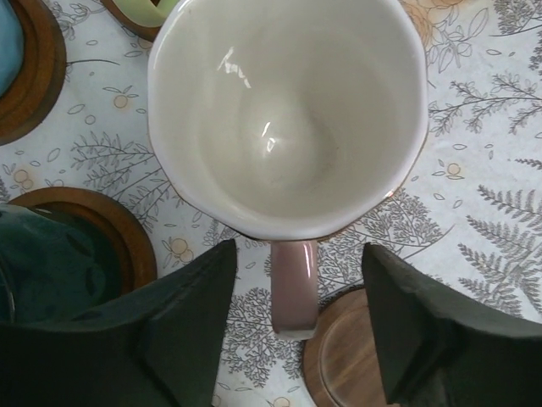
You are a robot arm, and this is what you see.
[request] Please compute the straight-line distance between the spot at (408, 344) and the bare wooden coaster @ (341, 356). Answer in mm. A rough figure will do. Answer in JSON.
[reply] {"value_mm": 141}
[request] Please compute the straight-line distance between the spot at (2, 136) and the spot at (411, 108). Answer in mm. A rough figure will do. Answer in JSON.
[reply] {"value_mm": 243}
[request] Please compute the straight-line distance between the spot at (507, 248) and the spot at (307, 315). Answer in mm. A rough figure will do. Answer in JSON.
[reply] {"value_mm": 163}
[request] Please compute the straight-line distance between the spot at (383, 136) and the spot at (11, 75). Answer in mm. A rough figure will do. Answer in JSON.
[reply] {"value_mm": 226}
[request] camera to the bare wooden coaster @ (341, 356) distance pls
Answer in mm. A rough figure will do. Answer in JSON.
[reply] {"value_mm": 212}
